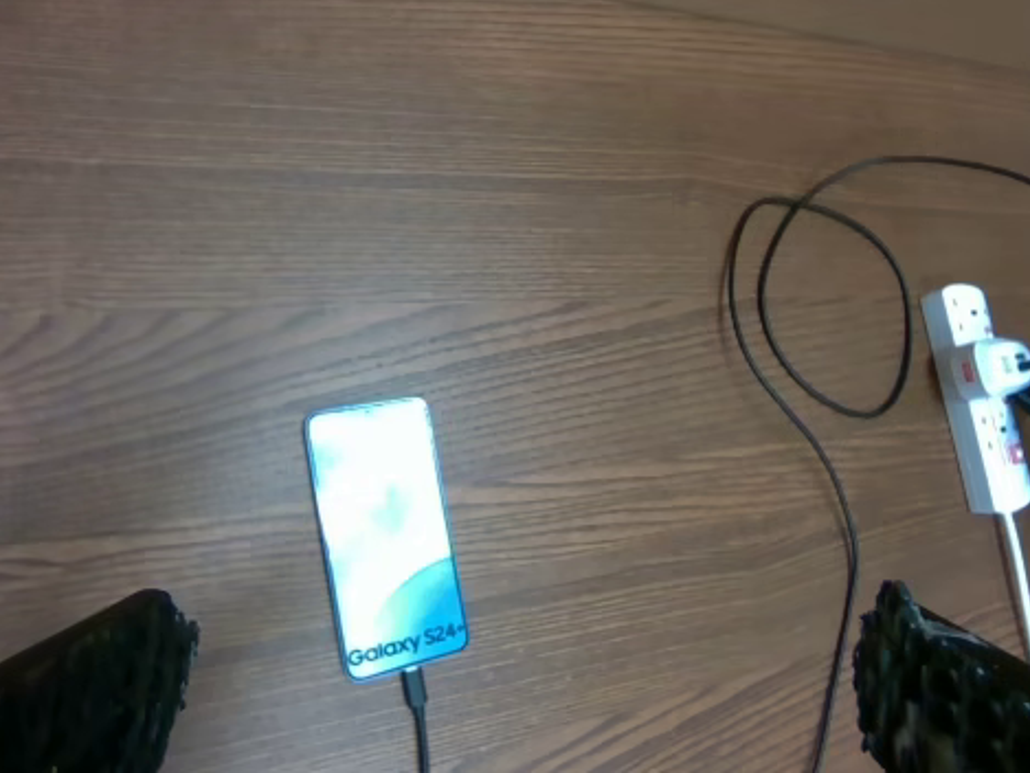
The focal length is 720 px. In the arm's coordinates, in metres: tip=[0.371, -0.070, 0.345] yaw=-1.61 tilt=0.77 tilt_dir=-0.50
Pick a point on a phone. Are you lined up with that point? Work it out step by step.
Phone: pixel (378, 488)
Where the gripper would land, going straight down: (286, 558)
Offset right in the image: about 0.049 m
Offset up in the image: about 0.041 m
Image right, in the arm's axes = (cos(yaw), sin(yaw)) = (cos(-1.61), sin(-1.61)) = (-0.039, -0.999)
Image up, in the arm's axes = (-sin(yaw), cos(yaw)) = (0.999, -0.039)
Move = offset right * image right + offset up * image up = 0.049 * (-0.039, -0.999) + 0.041 * (0.999, -0.039) = (0.039, -0.051) m
Goal = tip + move = (0.371, -0.070) + (0.039, -0.051) = (0.410, -0.121) m
Distance to move = sqrt(0.039^2 + (-0.051)^2) = 0.064 m
Lined up (within 0.02 m)? 0.064 >= 0.02, so no
